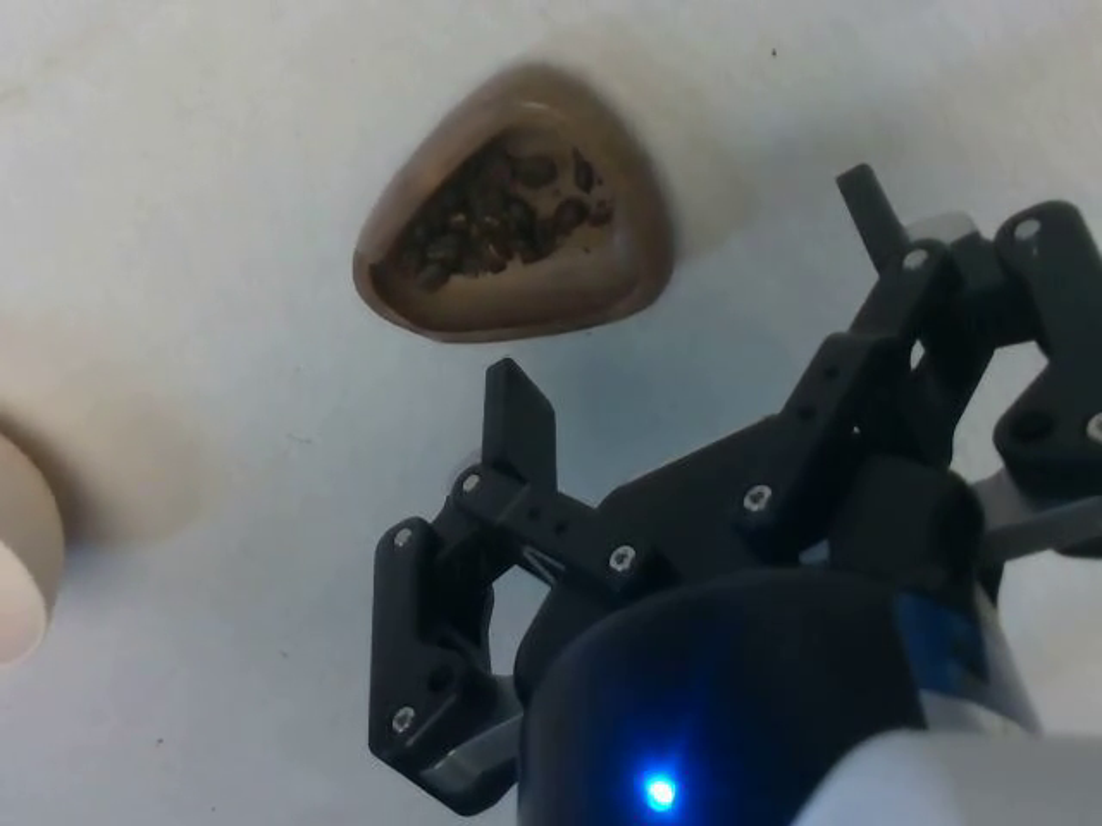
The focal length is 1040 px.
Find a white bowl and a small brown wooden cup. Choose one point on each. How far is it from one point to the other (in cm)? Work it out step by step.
White bowl: pixel (19, 548), depth ≈ 36.2 cm
Small brown wooden cup: pixel (510, 212), depth ≈ 30.7 cm
Gap in the image plane ≈ 20.0 cm
Depth gap = 36.2 − 30.7 = 5.5 cm
Total distance = √(gap in the image plane² + depth gap²) = √(20.0² + 5.5²) = 20.7 cm
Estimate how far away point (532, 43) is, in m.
0.279
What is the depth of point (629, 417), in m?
0.362
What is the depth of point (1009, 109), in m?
0.276
